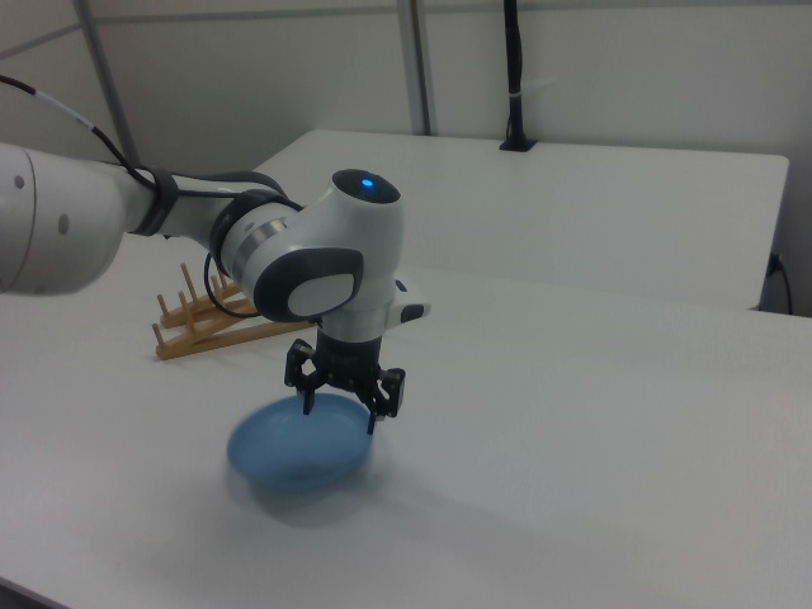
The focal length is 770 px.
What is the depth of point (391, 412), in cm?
92.3
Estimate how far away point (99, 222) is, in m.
0.569
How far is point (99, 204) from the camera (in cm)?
57.2
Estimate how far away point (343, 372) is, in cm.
87.0
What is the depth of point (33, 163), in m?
0.546
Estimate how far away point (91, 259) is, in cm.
57.2
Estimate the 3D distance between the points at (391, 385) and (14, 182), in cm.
47.9
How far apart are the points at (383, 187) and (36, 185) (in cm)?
32.1
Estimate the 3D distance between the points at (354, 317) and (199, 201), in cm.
19.6
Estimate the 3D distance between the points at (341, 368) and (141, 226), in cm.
27.1
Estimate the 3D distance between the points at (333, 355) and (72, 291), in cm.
32.9
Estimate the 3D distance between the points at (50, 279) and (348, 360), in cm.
36.5
